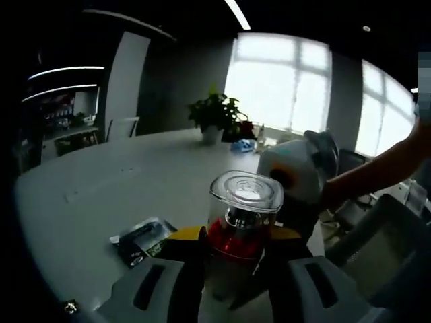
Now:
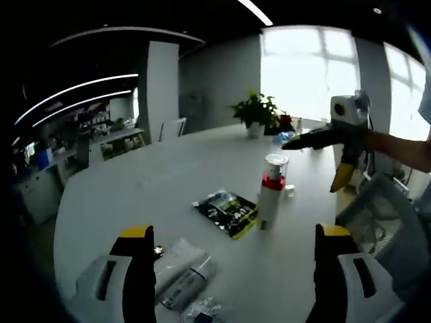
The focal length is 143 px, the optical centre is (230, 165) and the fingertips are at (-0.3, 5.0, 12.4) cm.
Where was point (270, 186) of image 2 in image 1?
[229, 250]
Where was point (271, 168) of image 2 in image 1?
[227, 210]
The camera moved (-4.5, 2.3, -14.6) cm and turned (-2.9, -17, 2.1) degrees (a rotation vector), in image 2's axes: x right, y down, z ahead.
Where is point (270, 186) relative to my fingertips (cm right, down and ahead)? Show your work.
Same point in image 1: (229, 250)
Lens distortion: too large to triangulate
Estimated depth ≈ 22.3 cm
Right of the camera ≈ 6.5 cm
Down from the camera ≈ 3.3 cm
From the fingertips = (right, down, depth) − fingertips = (6.5, 3.3, 22.3) − (-0.3, 5.0, 12.4) = (6.8, -1.7, 9.9) cm
Would closing now pinch that exact spot? no
